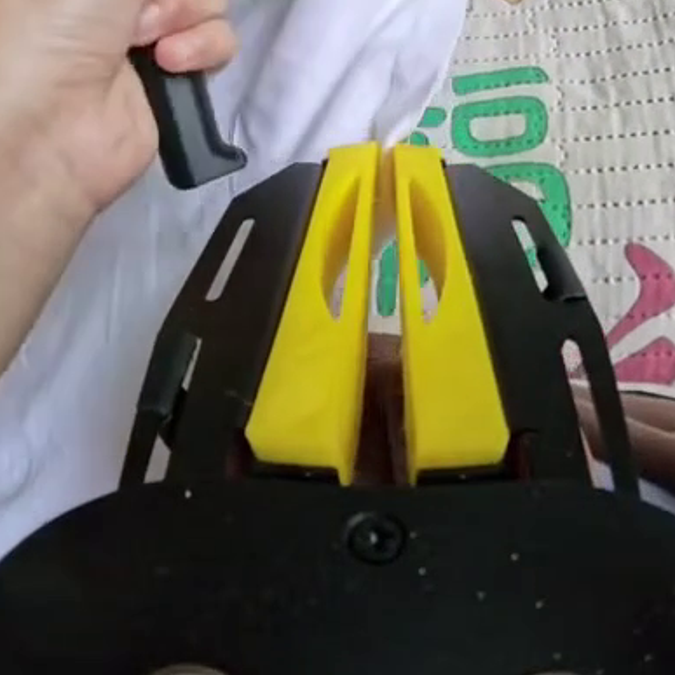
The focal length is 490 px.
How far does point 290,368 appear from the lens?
0.246 ft

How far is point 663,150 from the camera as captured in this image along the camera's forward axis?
14.4 cm

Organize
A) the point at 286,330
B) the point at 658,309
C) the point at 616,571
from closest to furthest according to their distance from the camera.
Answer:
1. the point at 616,571
2. the point at 286,330
3. the point at 658,309

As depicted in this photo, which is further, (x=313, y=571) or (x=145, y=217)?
(x=145, y=217)

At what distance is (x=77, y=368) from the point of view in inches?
9.63

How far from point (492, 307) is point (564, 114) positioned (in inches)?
5.09

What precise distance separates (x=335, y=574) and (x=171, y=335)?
0.149 ft

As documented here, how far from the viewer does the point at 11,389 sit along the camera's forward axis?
269 mm

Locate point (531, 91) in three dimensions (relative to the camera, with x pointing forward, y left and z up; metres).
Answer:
(0.167, -0.077, 0.093)

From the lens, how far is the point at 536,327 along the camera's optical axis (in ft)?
0.247

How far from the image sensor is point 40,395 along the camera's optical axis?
10.08 inches

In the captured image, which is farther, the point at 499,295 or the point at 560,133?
the point at 560,133

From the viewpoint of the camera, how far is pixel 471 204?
3.62 inches

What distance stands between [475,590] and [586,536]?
0.014 m

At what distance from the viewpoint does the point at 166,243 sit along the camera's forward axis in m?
0.228

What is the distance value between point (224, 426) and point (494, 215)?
0.061 metres

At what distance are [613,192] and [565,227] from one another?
2.2 cm

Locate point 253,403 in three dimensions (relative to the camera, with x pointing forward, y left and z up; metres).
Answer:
(0.072, 0.012, -0.010)

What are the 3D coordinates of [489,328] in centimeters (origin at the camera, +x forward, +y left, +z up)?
(7.6, -2.3, 0.1)

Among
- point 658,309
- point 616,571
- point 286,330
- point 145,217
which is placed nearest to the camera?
point 616,571

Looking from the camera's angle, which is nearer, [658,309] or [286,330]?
[286,330]

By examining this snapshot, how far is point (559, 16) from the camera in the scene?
16.3 centimetres

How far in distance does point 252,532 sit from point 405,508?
1.7 centimetres
